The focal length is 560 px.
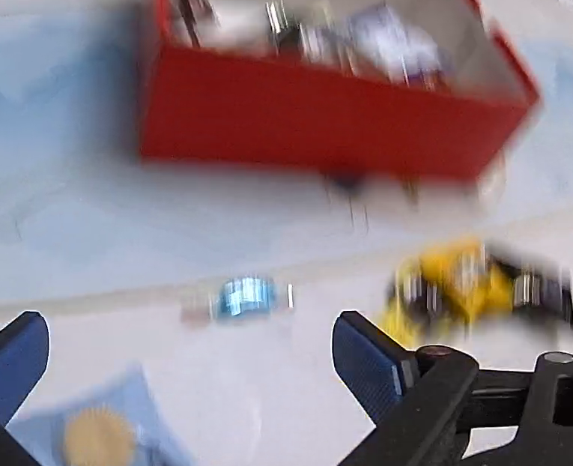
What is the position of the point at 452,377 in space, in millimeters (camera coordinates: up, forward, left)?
(-26, 95, -30)

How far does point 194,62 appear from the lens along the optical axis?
292 mm

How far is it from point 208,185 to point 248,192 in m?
0.027

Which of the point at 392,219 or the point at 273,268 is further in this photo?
the point at 392,219

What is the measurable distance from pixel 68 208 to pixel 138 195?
0.151 feet

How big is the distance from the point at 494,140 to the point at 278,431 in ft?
0.843

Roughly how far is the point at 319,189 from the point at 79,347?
7.86 inches

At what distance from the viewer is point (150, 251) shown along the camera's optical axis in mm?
326

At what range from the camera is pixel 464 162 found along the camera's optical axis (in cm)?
41.6

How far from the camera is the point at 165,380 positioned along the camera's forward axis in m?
0.285

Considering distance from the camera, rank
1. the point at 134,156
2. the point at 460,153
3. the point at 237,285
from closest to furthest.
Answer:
the point at 237,285 < the point at 134,156 < the point at 460,153

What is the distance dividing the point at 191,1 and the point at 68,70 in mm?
116

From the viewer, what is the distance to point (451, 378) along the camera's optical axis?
0.094m

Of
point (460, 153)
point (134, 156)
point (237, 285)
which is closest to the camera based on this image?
point (237, 285)

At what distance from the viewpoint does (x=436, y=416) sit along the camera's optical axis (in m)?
0.082

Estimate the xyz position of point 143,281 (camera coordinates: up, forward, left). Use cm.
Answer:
(-2.8, 31.4, 8.1)

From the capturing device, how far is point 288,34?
0.293 meters

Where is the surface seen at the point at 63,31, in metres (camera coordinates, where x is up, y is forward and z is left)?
(0.165, 0.412, 0.180)

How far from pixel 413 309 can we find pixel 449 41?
0.875 ft

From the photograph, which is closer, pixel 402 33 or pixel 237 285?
pixel 237 285

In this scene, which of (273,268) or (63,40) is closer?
(273,268)

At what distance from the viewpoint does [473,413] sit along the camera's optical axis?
9.8cm

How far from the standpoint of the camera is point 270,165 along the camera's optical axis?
0.384 meters
